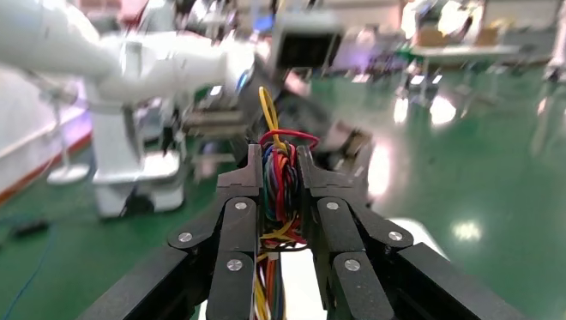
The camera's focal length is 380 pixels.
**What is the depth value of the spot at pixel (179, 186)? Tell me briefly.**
It's about 8.6ft away.

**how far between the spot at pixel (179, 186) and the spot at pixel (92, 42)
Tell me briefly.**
~7.2ft

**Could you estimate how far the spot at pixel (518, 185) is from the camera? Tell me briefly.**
9.6ft from the camera.

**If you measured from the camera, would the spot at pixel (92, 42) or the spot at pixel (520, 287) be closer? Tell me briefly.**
That would be the spot at pixel (92, 42).

